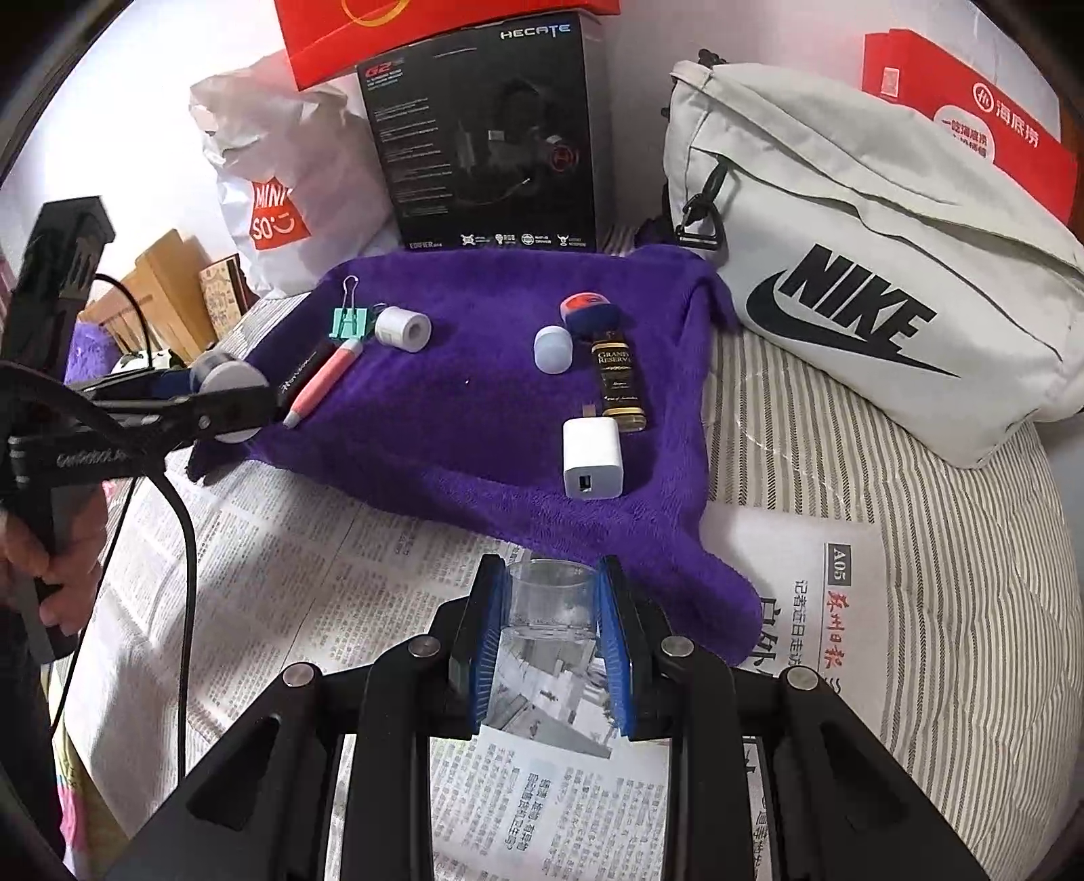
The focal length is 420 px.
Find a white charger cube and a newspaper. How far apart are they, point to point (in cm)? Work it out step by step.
White charger cube: at (593, 466), depth ~ 17.8 cm
Newspaper: at (306, 573), depth ~ 19.2 cm
Offset in the image plane ~ 16.2 cm
Depth offset = 19.2 - 17.8 = 1.4 cm
Distance = sqrt(offset in the image plane**2 + depth offset**2) = sqrt(16.2**2 + 1.4**2) = 16.3 cm
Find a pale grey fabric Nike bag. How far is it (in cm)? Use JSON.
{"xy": [879, 249], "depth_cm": 15.4}
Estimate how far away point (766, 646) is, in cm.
14.6
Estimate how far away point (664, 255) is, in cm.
26.5
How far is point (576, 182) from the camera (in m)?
0.30
